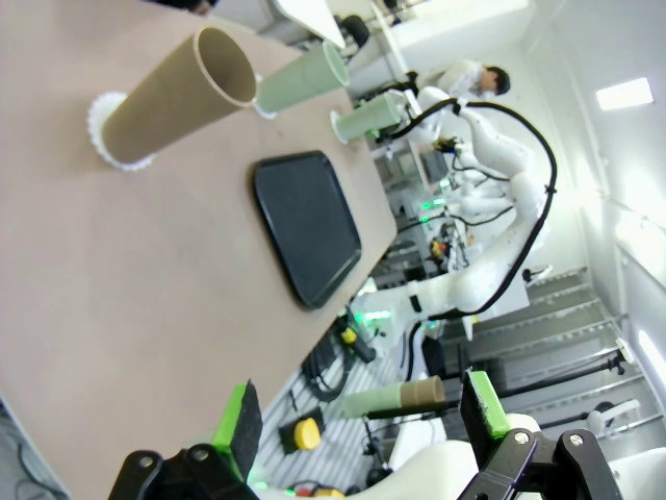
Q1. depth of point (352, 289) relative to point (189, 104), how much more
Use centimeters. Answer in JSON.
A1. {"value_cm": 51.4}

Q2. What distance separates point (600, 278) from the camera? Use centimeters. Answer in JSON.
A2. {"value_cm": 410.0}

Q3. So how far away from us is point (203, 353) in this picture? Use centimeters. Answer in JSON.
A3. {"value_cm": 40.1}

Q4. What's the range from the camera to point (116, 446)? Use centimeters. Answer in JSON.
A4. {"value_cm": 26.9}

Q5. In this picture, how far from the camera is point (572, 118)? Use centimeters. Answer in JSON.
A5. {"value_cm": 357.2}

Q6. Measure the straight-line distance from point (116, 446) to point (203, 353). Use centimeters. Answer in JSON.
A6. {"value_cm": 15.2}

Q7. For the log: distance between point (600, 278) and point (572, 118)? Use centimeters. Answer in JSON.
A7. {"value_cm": 208.9}

